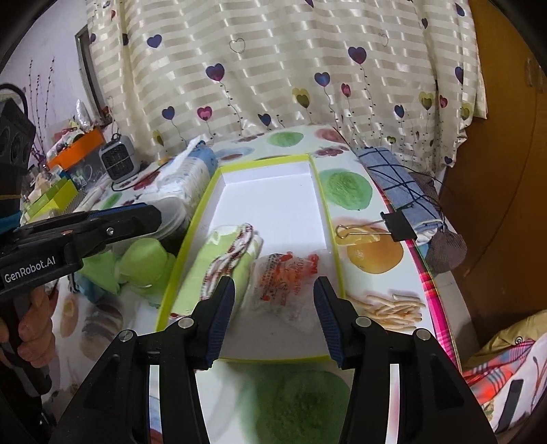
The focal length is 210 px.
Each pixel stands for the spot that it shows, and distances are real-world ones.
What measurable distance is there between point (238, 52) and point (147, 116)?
1.222ft

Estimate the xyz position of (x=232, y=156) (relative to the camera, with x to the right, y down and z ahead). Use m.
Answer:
(-0.089, -0.164, 0.447)

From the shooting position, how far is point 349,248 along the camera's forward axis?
0.695 ft

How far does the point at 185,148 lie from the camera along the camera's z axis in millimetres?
636

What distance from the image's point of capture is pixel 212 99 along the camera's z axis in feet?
1.859

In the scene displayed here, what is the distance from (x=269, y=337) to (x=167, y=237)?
0.467 feet

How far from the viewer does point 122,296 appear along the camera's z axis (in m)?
0.213

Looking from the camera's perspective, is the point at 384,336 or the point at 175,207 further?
the point at 175,207

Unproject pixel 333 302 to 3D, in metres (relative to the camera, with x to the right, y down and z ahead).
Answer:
(0.028, 0.033, 0.089)

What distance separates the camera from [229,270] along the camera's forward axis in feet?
0.558

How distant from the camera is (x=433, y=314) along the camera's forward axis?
13.6 cm

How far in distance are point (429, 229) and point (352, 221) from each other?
1.302 feet

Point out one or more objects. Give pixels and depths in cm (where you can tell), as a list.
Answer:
- clear packet (284, 290)
- light green cloth (203, 269)
- green-rimmed box (273, 208): 28.0 cm
- curtain (274, 68): 49.9 cm
- tablecloth (376, 260): 19.4 cm

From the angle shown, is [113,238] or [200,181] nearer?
[113,238]

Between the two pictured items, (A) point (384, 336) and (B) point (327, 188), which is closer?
(A) point (384, 336)

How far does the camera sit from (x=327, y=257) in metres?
0.177

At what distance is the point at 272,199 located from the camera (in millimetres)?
292

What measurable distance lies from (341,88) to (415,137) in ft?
1.144
